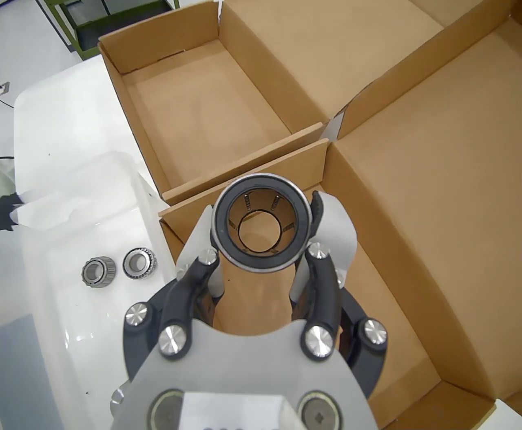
Q1. Find the distance between the large cylindrical bearing near (256, 193) and the camera. Round it.
A1. about 4 inches

Q2. Is the large cylindrical bearing near (256, 193)'s width bigger than 4 inches?
A2. no

